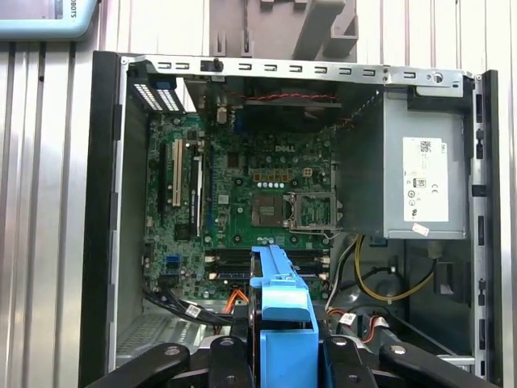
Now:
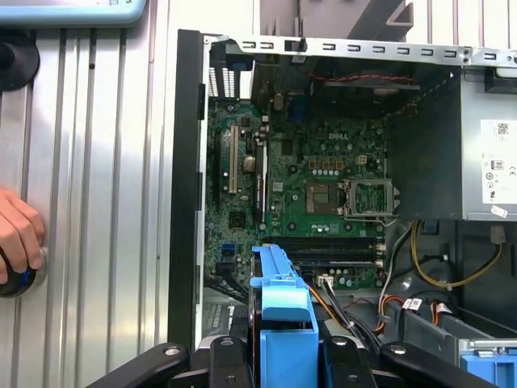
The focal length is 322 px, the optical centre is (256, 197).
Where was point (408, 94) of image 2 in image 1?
[334, 111]
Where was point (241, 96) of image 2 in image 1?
[187, 109]
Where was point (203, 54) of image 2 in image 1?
[119, 75]
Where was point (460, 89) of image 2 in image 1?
[383, 107]
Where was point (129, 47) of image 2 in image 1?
[78, 60]
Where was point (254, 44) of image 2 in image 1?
[169, 64]
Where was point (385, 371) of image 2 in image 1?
on the gripper
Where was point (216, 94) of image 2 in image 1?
[160, 108]
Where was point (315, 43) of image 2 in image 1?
[231, 63]
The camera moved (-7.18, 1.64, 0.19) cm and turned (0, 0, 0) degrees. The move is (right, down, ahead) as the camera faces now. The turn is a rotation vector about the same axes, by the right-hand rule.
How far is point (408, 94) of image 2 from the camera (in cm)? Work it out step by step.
Match in image 1: (334, 111)
Lens distortion: small
Without the rotation = (334, 111) rotated by (0, 0, 0) degrees = (334, 111)
Parallax in x = 334 − 408 = -74 px
Pixels from centre = 334 − 256 = 78 px
Depth = (focal length × move right − pixels from centre × move ahead) / parallax = (322 × (-7.18) − 78 × 0.19) / (-74) = (-2311.96 − 14.82) / (-74) = -2326.78 / (-74) = 31.4 cm
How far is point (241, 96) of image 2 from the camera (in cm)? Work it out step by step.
Match in image 1: (187, 109)
Lens distortion: small
Without the rotation = (187, 109) rotated by (0, 0, 0) degrees = (187, 109)
Parallax in x = 187 − 241 = -54 px
Pixels from centre = 187 − 256 = -69 px
Depth = (focal length × move right − pixels from centre × move ahead) / parallax = (322 × (-7.18) − (-69) × 0.19) / (-54) = (-2311.96 − (-13.11)) / (-54) = -2298.85 / (-54) = 42.6 cm
